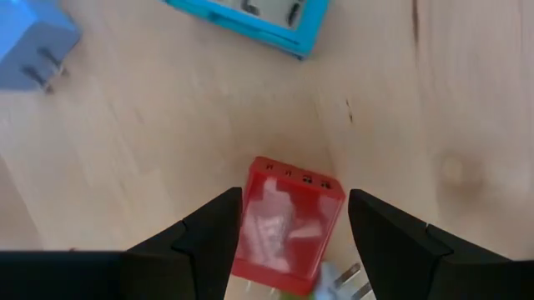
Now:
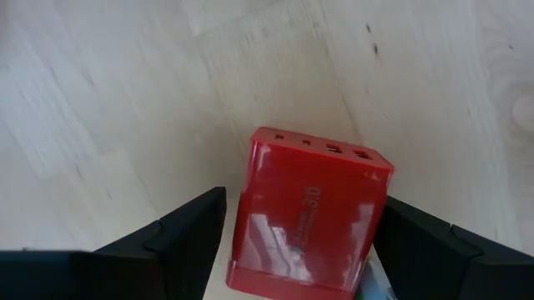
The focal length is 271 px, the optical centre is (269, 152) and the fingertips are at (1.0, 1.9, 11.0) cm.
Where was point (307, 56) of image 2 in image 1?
[303, 117]
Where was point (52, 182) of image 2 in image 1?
[100, 191]
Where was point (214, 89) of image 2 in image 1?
[234, 134]
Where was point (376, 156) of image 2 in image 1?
[336, 186]
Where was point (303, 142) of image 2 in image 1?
[286, 172]
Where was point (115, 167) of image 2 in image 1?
[151, 183]
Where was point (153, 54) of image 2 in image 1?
[191, 105]
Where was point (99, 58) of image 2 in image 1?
[150, 104]
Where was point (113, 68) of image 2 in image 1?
[159, 112]
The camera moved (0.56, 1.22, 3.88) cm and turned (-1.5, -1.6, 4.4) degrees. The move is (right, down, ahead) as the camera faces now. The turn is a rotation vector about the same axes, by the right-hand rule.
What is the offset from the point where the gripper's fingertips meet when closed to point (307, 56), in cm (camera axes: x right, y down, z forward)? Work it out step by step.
Match in image 1: (303, 117)
Lens distortion: small
Corrected for the turn = (303, 117) rotated by (1.5, 1.6, -4.4) degrees = (308, 107)
Disparity in y = 107 - 56 = 51 px
Pixels from centre = 107 - 152 = -45 px
Depth = (focal length * move down - pixels from centre * move ahead) / disparity = (271 * 1.22 - (-45) * 3.88) / 51 = (330.62 - (-174.6)) / 51 = 505.22 / 51 = 9.9 cm
Right of the camera = (x - centre x) * depth / focal length = (307 - 269) * 9.9 / 271 = 1.4 cm
Down from the camera = (y - centre y) * depth / focal length = (56 - 152) * 9.9 / 271 = -3.5 cm
Offset = (right, down, depth) - fingertips = (1.4, -3.5, 9.9) - (1.0, 1.9, 11.0) = (0.4, -5.4, -1.1) cm
Would the fingertips close on that exact spot? no
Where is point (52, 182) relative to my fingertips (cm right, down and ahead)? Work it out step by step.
Match in image 1: (100, 191)
Lens distortion: small
Corrected for the turn = (100, 191) rotated by (1.5, 1.6, -4.4) degrees = (114, 195)
Disparity in x = 114 - 52 = 62 px
Pixels from centre = 114 - 269 = -155 px
Depth = (focal length * move right - pixels from centre * move ahead) / disparity = (271 * 0.56 - (-155) * 3.88) / 62 = (151.76 - (-601.4)) / 62 = 753.16 / 62 = 12.1 cm
Right of the camera = (x - centre x) * depth / focal length = (52 - 269) * 12.1 / 271 = -9.7 cm
Down from the camera = (y - centre y) * depth / focal length = (182 - 152) * 12.1 / 271 = 1.3 cm
Offset = (right, down, depth) - fingertips = (-9.7, 1.3, 12.1) - (1.0, 1.9, 11.0) = (-10.7, -0.6, 1.1) cm
Would the fingertips close on that exact spot? no
